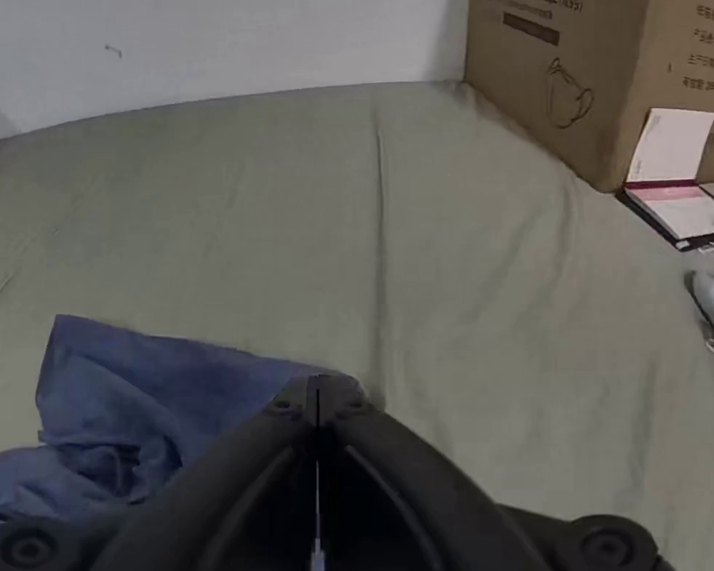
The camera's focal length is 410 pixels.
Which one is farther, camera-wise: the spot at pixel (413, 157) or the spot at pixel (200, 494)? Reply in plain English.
It would be the spot at pixel (413, 157).
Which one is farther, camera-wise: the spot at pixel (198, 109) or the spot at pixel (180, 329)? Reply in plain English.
It would be the spot at pixel (198, 109).
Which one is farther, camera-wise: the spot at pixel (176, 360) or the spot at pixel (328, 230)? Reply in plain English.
It would be the spot at pixel (328, 230).
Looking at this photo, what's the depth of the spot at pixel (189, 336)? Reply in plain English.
About 39.2 cm.
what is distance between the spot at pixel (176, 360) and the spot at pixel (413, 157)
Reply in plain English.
About 49.1 cm.
